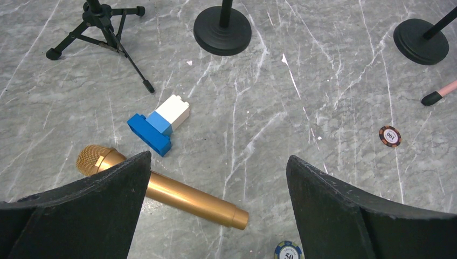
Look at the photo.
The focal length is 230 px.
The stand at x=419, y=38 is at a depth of 486 mm.
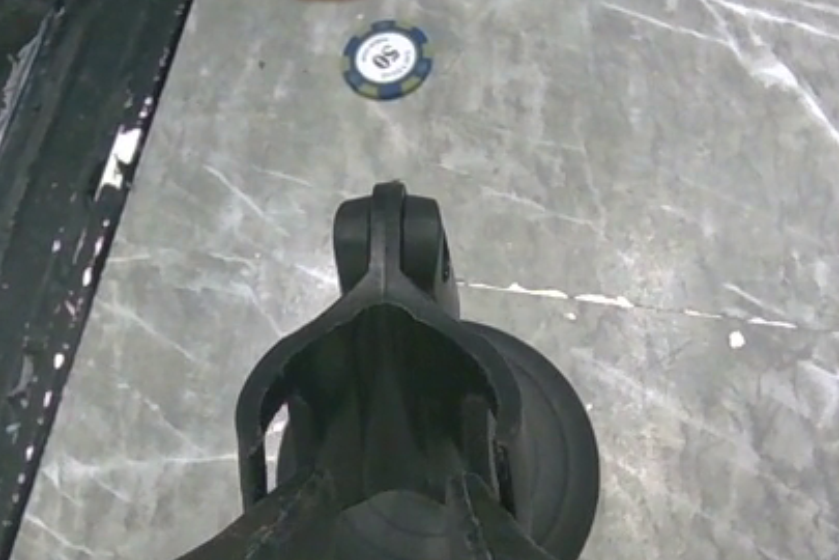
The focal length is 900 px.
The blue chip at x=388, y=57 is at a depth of 393 mm.
